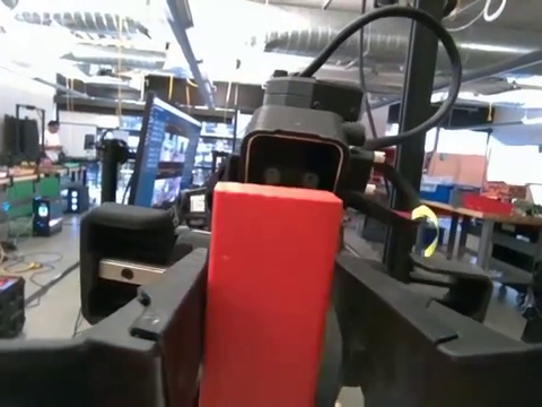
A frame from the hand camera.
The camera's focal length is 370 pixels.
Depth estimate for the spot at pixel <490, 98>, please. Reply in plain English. Looks like 5.26 m.
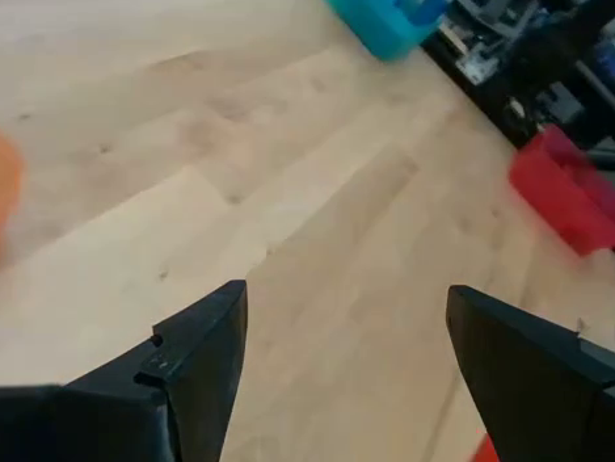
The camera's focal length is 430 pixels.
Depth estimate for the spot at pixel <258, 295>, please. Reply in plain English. Looks like 0.31 m.
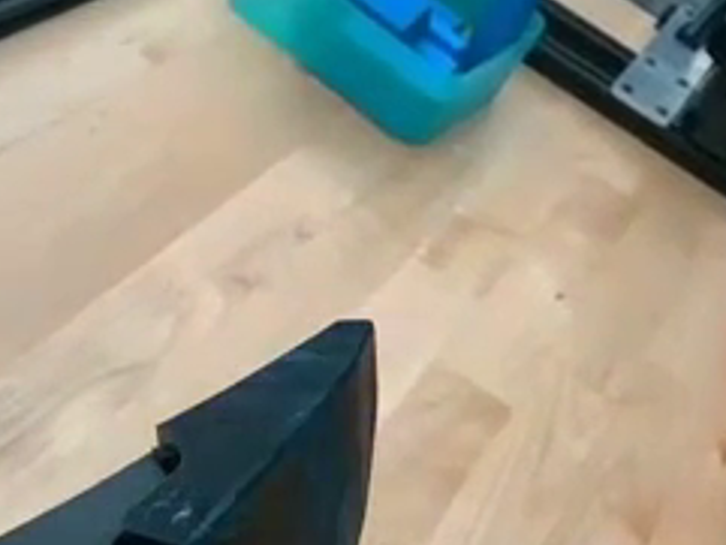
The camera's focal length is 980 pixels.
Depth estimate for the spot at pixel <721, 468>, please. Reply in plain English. Looks like 0.53 m.
